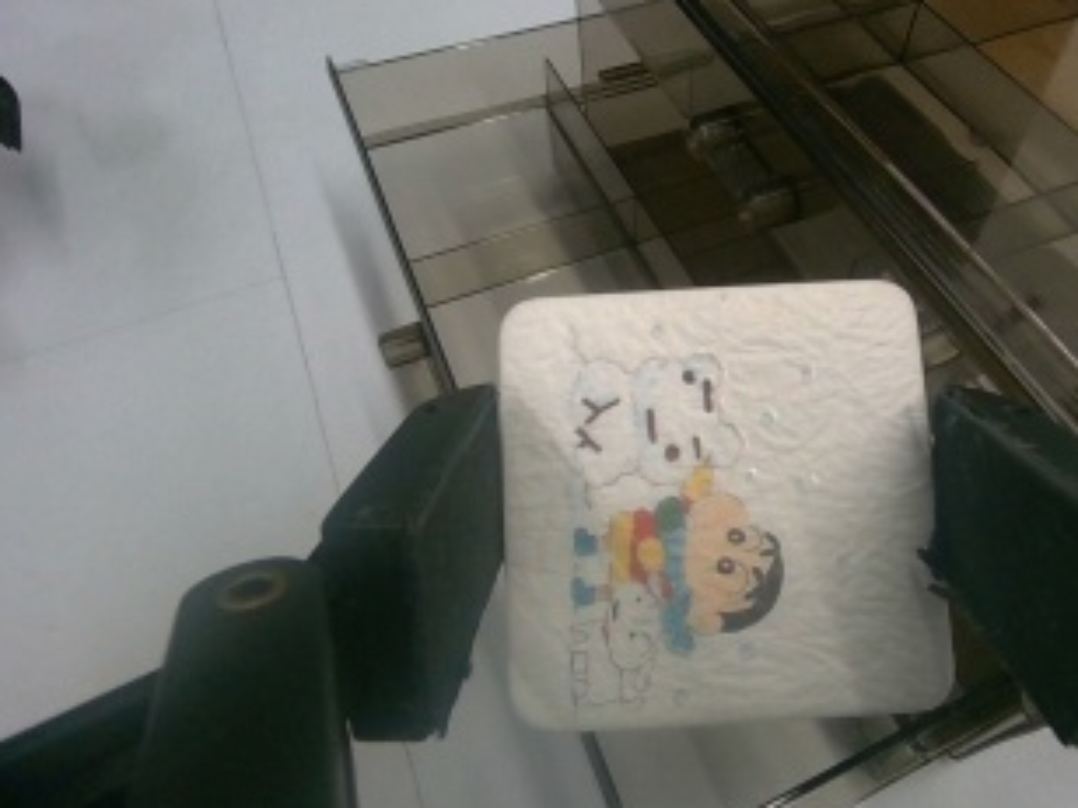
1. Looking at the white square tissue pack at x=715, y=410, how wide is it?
4.8 centimetres.
